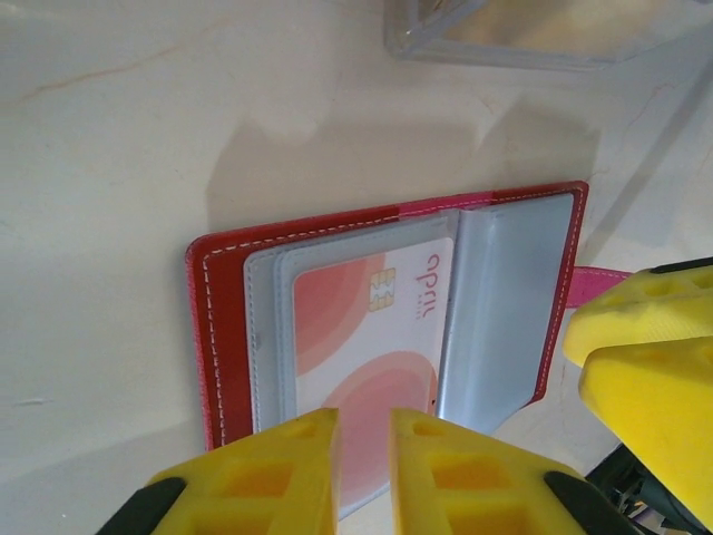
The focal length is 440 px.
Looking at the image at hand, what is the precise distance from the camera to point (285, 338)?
0.10 metres

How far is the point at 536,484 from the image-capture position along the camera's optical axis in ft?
0.20

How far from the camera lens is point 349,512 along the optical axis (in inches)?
5.63

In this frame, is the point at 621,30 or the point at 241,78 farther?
the point at 621,30

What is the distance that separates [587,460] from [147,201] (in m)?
0.35

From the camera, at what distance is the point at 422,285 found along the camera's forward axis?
0.12 metres

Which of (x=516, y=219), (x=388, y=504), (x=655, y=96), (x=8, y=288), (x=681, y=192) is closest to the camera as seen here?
(x=8, y=288)

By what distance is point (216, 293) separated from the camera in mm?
92

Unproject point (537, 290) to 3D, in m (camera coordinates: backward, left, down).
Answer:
(-0.172, -0.071, 0.009)

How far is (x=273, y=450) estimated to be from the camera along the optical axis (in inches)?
2.82

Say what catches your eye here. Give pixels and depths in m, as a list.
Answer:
- thin pink-white credit card (368, 336): 0.118 m

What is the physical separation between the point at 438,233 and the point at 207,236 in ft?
0.21

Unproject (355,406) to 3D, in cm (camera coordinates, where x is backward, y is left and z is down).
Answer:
(-12.6, 0.0, 4.0)

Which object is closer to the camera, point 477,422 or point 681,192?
point 477,422

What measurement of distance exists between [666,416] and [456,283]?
2.51 inches

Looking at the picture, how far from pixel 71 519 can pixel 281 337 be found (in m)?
0.06

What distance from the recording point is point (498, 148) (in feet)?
0.47

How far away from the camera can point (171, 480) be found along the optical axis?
2.49 inches
